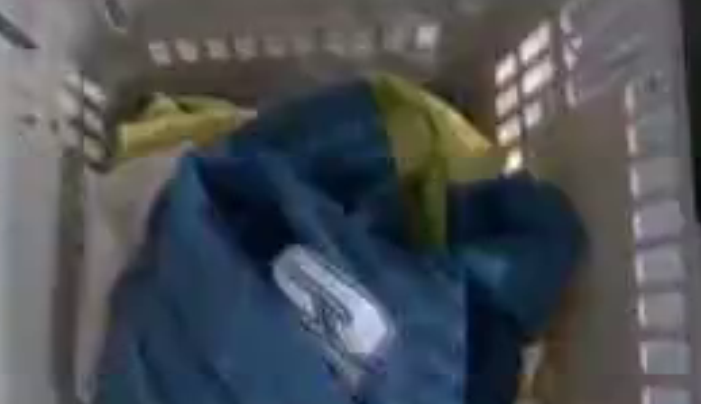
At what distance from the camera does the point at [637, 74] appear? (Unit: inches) It's about 13.6 in away.
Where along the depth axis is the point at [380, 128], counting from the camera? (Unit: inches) I'd say 16.2 in.
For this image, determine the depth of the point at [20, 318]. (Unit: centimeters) 37.7 cm.
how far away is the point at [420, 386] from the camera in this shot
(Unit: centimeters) Around 36.6 cm.
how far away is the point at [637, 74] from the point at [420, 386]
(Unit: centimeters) 13.9 cm
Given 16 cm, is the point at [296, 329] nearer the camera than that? no
